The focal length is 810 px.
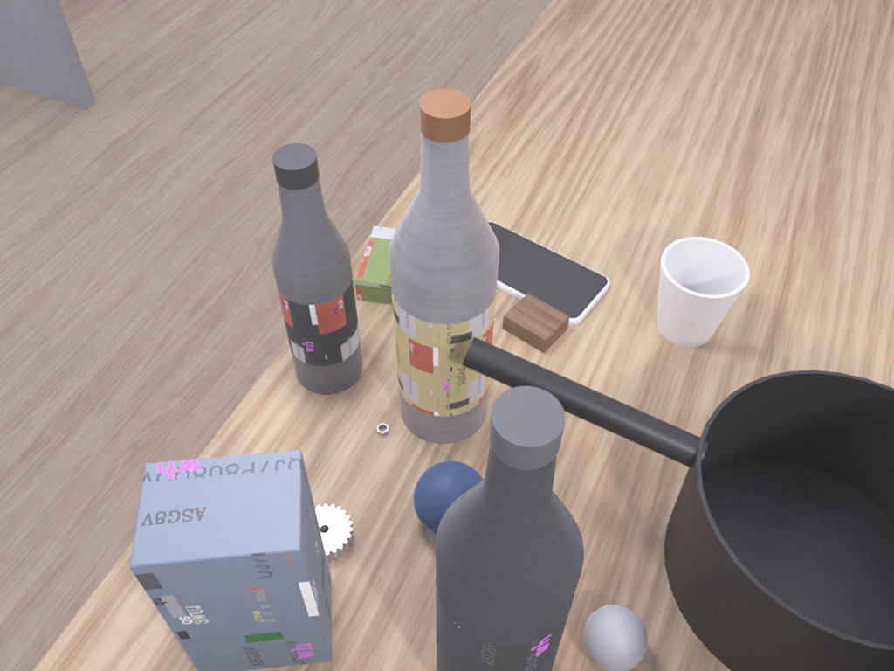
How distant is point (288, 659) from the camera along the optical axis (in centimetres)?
54.6

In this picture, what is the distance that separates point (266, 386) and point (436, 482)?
0.671 ft

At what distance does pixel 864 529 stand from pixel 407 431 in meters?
0.366

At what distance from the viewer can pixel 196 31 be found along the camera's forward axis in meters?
2.898

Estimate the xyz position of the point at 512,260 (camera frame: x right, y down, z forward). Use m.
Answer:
(0.066, -0.074, 0.807)

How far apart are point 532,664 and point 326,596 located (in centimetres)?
16.9

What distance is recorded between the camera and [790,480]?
0.650m

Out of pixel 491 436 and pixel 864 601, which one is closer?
pixel 491 436

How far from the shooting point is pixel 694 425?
2.261 feet

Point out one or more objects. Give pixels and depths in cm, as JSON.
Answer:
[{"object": "ball", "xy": [615, 638], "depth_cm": 52.9}]

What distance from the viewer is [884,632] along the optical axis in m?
0.571

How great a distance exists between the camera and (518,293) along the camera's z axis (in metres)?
0.779

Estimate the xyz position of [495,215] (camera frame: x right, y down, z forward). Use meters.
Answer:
(0.052, -0.128, 0.864)

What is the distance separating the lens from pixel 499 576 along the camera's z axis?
380mm

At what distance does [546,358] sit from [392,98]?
2.069 meters

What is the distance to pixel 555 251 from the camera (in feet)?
2.717

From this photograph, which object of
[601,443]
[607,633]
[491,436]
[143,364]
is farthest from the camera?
[143,364]

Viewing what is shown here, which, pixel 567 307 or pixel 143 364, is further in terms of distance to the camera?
pixel 143 364
